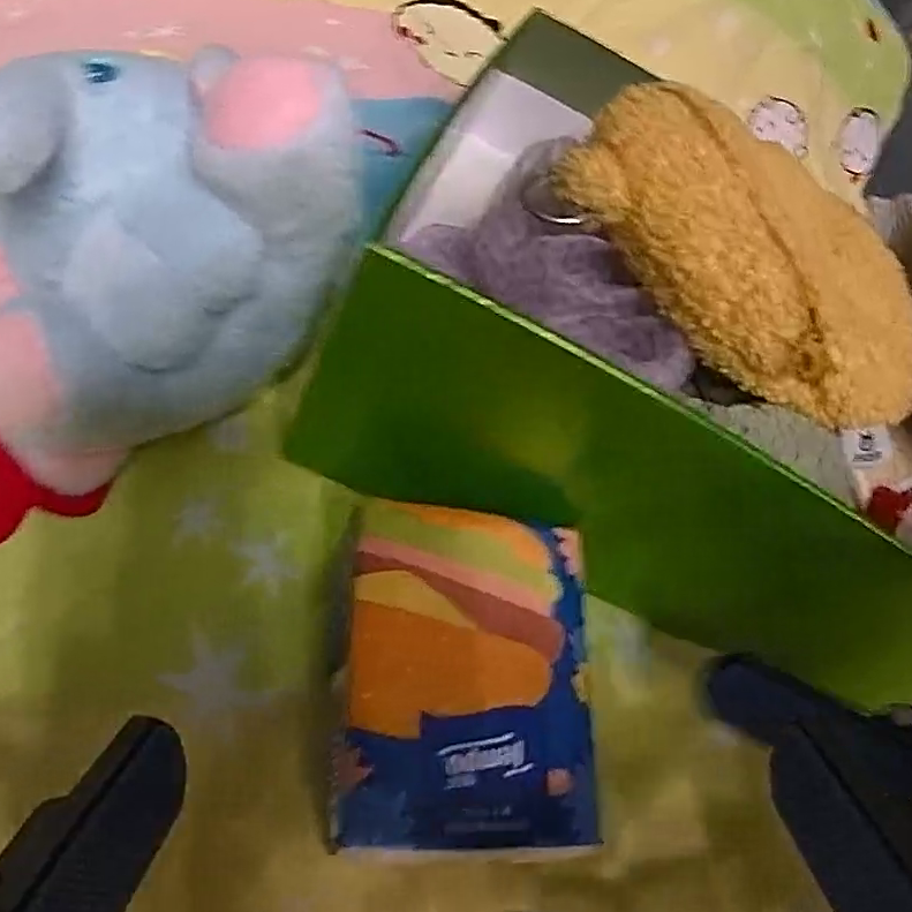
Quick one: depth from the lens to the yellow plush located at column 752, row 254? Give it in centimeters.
about 14.4 centimeters
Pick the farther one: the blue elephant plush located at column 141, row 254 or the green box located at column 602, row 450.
the green box
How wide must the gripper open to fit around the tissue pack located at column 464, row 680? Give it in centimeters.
about 4.8 centimeters
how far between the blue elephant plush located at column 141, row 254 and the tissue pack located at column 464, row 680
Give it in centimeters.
about 9.8 centimeters
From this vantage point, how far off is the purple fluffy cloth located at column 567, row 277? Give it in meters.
about 0.156 meters
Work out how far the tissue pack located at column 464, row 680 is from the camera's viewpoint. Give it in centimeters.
about 12.8 centimeters
